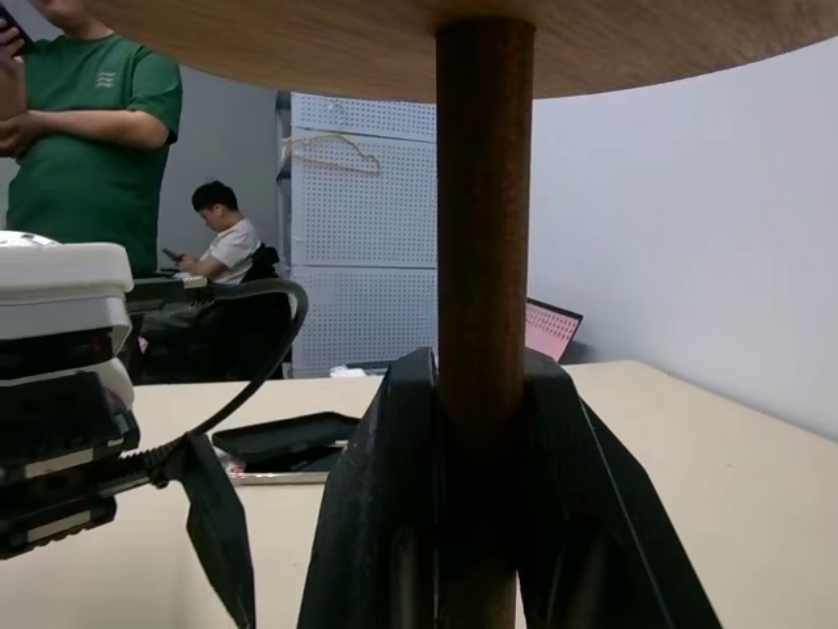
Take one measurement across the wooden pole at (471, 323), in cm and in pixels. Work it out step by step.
True size ≈ 1.1 cm
Opposite edges: (440, 323), (524, 323)
Size in pixels = 524 − 440 = 84 px
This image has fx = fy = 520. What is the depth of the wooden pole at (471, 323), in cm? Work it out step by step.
Distance = focal length × true size ÷ size in pixels = 520 × 1.1 ÷ 84 = 6.8 cm
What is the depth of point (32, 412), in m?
0.151
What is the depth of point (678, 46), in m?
0.079
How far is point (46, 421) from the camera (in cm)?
15.3
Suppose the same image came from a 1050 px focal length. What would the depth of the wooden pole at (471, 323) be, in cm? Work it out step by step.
Distance = focal length × true size ÷ size in pixels = 1050 × 1.1 ÷ 84 = 13.8 cm
